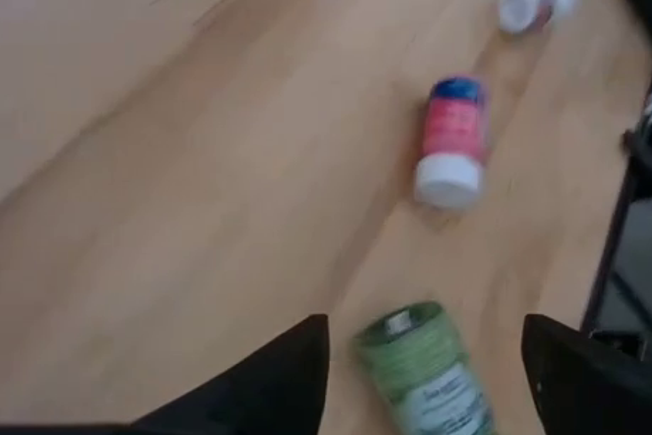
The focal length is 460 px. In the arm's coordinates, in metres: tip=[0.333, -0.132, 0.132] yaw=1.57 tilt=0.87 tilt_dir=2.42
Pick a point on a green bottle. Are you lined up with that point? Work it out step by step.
Green bottle: at (429, 400)
Going straight down, the gripper lands at: (231, 359)
Offset right in the image ≈ 0.082 m
Offset up in the image ≈ -0.019 m
Image right, in the arm's axes = (cos(yaw), sin(yaw)) = (cos(1.57), sin(1.57)) = (0.001, 1.000)
Image up, in the arm's axes = (-sin(yaw), cos(yaw)) = (-1.000, 0.001)
Move = offset right × image right + offset up × image up = 0.082 × (0.001, 1.000) + (-0.019) × (-1.000, 0.001) = (0.019, 0.082) m
Goal = tip + move = (0.333, -0.132) + (0.019, 0.082) = (0.352, -0.050) m
Distance to move = √(0.019² + 0.082²) = 0.084 m
Lined up (within 0.02 m)? 0.084 ≥ 0.02, so no
